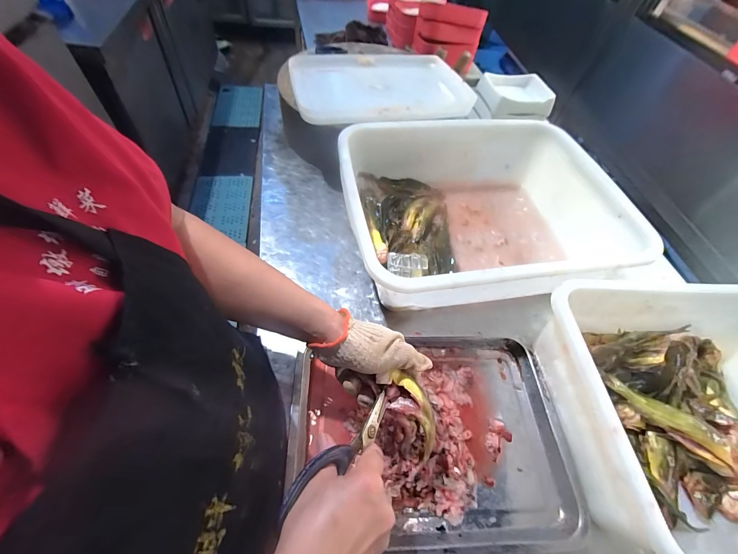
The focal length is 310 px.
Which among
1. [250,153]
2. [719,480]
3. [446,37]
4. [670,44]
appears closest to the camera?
[719,480]

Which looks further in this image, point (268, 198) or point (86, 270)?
point (268, 198)

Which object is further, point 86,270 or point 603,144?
point 603,144

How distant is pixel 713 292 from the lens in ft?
1.382

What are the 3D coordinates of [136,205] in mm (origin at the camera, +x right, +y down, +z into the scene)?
(-153, -47, 207)

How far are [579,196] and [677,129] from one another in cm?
104.6

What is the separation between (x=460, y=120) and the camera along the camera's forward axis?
593 millimetres

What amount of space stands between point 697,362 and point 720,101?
1.182 metres

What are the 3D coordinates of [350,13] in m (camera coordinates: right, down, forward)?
(-0.068, -0.991, 1.182)

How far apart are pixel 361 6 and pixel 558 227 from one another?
1118 mm

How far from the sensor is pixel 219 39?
7.303ft

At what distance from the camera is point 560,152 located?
24.18 inches

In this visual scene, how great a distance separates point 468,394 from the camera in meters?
0.445

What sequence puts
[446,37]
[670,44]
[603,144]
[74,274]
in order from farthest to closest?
1. [603,144]
2. [670,44]
3. [446,37]
4. [74,274]

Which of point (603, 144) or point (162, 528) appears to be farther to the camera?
point (603, 144)

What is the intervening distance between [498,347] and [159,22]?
182.4cm

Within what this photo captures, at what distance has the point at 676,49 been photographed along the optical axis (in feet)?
3.579

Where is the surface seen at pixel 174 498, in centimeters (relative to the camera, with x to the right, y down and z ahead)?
(-10.4, 11.8, 16.7)

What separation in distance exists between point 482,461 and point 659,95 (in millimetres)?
1590

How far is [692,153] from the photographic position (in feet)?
4.074

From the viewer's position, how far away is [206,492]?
0.637 feet

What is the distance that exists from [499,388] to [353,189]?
14.15 inches

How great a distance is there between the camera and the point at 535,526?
362 mm
